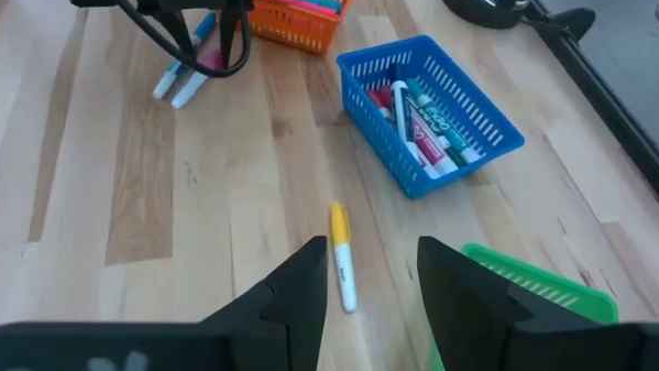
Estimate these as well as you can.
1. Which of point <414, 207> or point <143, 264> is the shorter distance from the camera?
Point <143, 264>
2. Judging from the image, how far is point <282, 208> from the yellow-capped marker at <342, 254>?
0.066 meters
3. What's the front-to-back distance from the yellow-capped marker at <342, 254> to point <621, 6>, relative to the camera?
2.136 meters
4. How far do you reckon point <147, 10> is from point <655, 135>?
0.547 meters
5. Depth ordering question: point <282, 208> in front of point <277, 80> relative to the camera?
Yes
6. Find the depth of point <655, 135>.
0.402 meters
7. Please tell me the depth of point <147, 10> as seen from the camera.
0.298 meters
